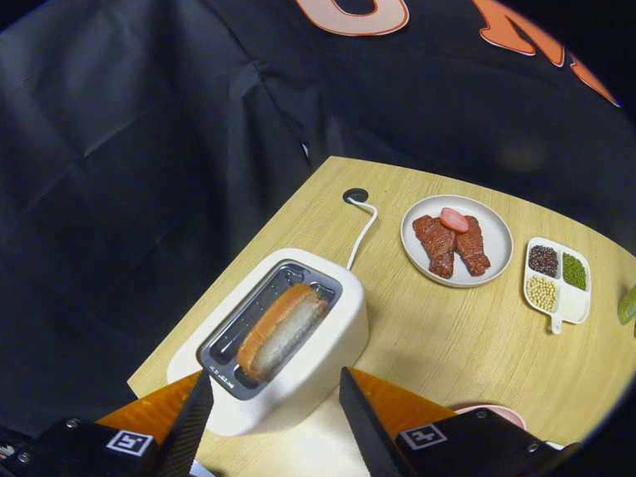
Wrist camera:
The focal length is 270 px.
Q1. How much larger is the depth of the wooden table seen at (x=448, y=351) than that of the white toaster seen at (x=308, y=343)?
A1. 11.2 centimeters

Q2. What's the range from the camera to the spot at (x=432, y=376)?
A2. 30.3 centimeters

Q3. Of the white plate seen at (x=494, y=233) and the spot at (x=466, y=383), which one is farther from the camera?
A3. the white plate seen at (x=494, y=233)

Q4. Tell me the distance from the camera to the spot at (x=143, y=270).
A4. 71.8 centimeters

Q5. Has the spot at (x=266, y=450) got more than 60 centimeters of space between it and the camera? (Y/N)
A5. N

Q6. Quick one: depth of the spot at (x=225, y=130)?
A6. 83.9 centimeters

